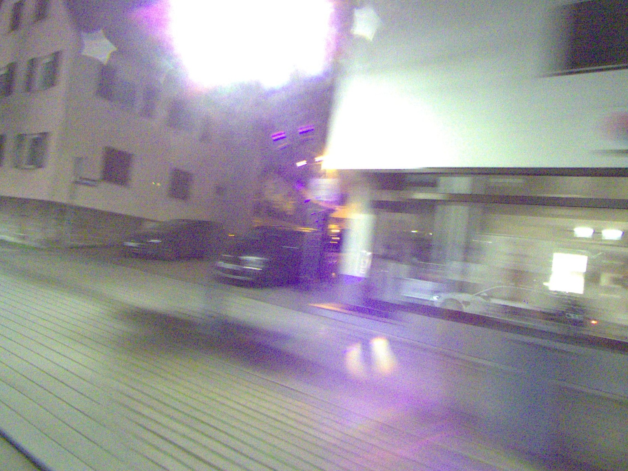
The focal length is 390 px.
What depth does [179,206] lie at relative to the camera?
59.5 feet

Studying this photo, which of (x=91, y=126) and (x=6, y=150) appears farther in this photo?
(x=6, y=150)

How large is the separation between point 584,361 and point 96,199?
15722 millimetres

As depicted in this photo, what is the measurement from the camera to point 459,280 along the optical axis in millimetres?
6349

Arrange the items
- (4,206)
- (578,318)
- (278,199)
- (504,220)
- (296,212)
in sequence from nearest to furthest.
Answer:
(578,318)
(504,220)
(4,206)
(278,199)
(296,212)

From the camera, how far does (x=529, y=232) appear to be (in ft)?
36.6

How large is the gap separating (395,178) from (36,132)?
542 inches

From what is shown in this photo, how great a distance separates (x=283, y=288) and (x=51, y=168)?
9.81 m

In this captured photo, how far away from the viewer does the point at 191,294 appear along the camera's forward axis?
849cm

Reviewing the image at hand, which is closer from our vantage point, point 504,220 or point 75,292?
point 75,292

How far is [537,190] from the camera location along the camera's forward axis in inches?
267

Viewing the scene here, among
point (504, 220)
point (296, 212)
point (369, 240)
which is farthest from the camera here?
point (296, 212)

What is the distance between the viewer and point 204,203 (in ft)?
63.5

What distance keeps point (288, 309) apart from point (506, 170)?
477 cm

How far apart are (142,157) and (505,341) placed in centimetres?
1526

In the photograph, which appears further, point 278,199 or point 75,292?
point 278,199

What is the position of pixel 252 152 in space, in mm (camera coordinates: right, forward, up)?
(-3434, 21906, 4457)

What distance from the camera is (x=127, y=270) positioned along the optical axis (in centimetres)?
1081

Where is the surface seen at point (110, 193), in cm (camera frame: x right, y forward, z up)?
(-791, 1537, 157)

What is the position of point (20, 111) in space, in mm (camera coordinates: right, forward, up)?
(-11495, 15667, 4673)

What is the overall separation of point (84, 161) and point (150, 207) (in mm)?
3607

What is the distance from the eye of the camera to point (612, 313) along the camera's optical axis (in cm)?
539

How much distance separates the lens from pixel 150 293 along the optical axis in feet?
26.6
